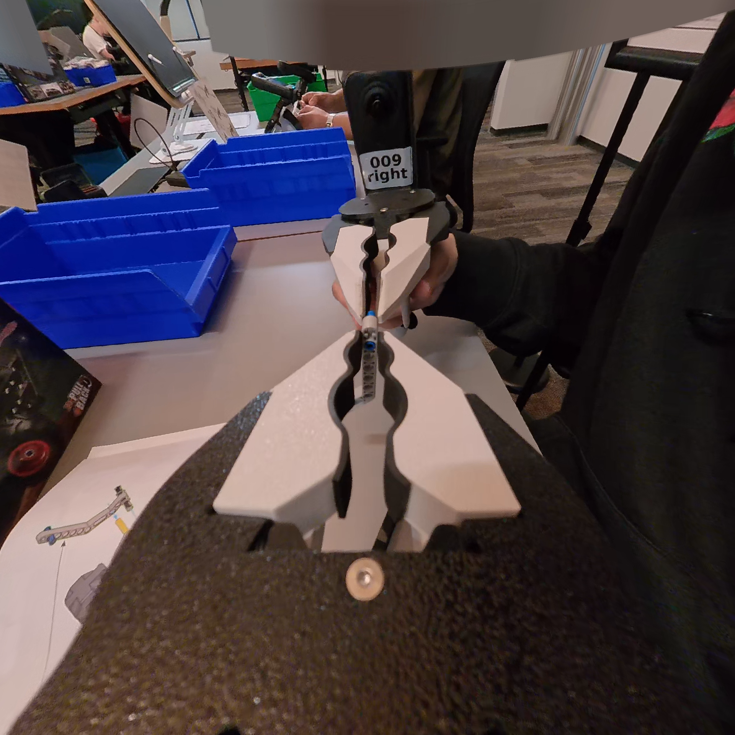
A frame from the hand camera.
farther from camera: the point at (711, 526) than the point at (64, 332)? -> no
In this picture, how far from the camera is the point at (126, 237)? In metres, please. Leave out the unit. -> 0.470
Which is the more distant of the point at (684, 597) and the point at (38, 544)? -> point at (38, 544)
